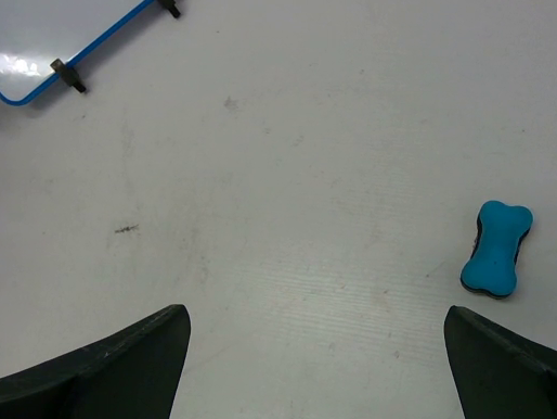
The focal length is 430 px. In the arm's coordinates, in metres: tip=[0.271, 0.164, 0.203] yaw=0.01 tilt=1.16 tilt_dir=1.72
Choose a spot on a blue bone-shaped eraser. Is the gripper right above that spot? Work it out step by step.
Blue bone-shaped eraser: pixel (488, 273)
Going straight down, the gripper lands at: (385, 344)
Offset right in the image ≈ 0.079 m
Offset up in the image ≈ 0.049 m
Image right, in the arm's axes = (cos(yaw), sin(yaw)) = (cos(0.01), sin(0.01)) = (1.000, 0.010)
Image up, in the arm's axes = (-sin(yaw), cos(yaw)) = (-0.010, 1.000)
Move = offset right × image right + offset up × image up = 0.079 × (1.000, 0.010) + 0.049 × (-0.010, 1.000) = (0.079, 0.050) m
Target = tip + move = (0.271, 0.164) + (0.079, 0.050) = (0.350, 0.214) m
Length of the move = √(0.079² + 0.050²) = 0.093 m
Lined up (within 0.02 m)? 0.093 ≥ 0.02, so no
